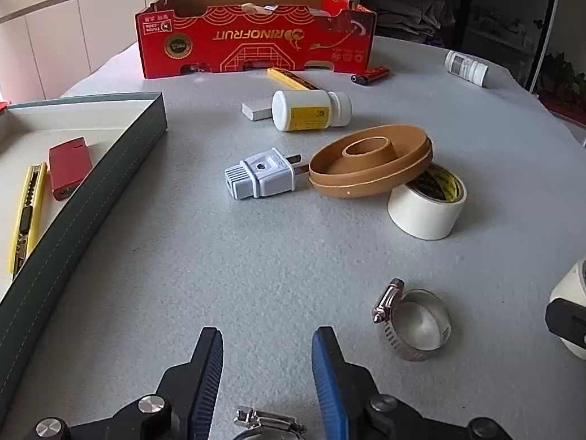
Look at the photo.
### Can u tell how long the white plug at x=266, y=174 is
4.7 cm

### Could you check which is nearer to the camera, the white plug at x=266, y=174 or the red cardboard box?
the white plug

